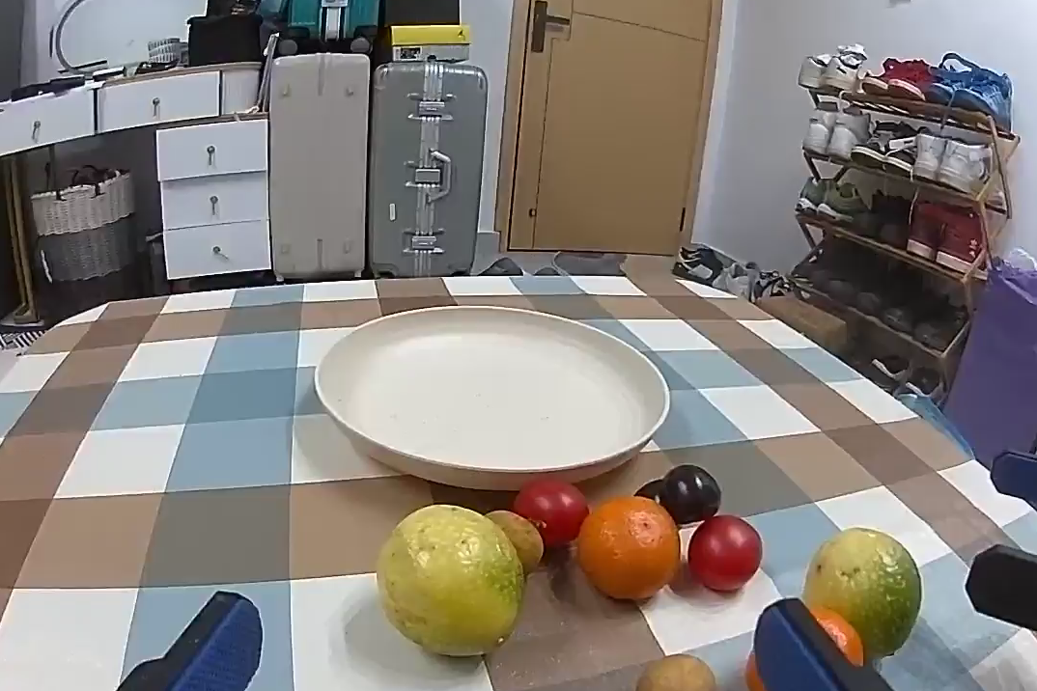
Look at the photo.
> With sorted(objs, key=lambda o: -o.x), would the red fruit at <724, 546> appear after or before a detection at the image's centre column?
before
> Which way, right or left in the camera's view, would the partly hidden yellow fruit at <451, 577> move if kicked on the side turned away from the red fruit at <724, 546>?
right
> If x increases rightward in the image, is the image x of the small brown round fruit at <676, 690> minus the image x of the partly hidden yellow fruit at <451, 577> positive or negative?
positive
